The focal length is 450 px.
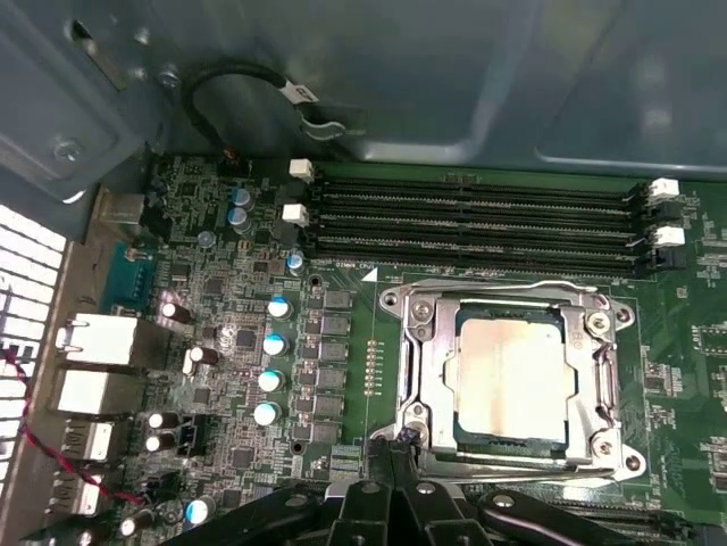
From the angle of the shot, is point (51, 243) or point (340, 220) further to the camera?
point (340, 220)

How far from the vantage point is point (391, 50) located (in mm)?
144

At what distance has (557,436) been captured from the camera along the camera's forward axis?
0.540 ft

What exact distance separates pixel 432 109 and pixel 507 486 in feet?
0.474

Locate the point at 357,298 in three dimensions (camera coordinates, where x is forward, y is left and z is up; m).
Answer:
(0.189, 0.002, -0.008)

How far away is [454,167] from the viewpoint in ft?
0.665

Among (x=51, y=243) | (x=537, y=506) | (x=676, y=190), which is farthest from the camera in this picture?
(x=676, y=190)

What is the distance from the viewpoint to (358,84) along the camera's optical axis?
0.529ft

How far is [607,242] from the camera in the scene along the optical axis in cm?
18.8

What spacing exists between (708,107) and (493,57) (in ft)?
0.266

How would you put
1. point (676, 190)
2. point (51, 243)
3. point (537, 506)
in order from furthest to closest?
point (676, 190)
point (51, 243)
point (537, 506)

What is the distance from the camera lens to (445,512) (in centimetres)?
10.2

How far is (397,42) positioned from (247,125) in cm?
7.4

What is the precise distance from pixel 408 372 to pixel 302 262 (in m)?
0.062

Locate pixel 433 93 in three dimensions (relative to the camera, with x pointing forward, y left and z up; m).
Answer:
(0.163, -0.026, 0.067)

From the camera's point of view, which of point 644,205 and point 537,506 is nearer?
point 537,506

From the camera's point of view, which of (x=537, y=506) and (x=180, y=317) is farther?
(x=180, y=317)

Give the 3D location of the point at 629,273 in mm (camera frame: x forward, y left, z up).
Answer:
(184, -110, 2)

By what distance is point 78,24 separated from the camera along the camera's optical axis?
0.392 ft

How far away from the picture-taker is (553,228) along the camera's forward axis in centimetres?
19.4

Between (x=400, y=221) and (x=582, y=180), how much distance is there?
0.083 meters

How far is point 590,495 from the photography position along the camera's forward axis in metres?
0.165

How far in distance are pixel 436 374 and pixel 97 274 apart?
0.138 metres
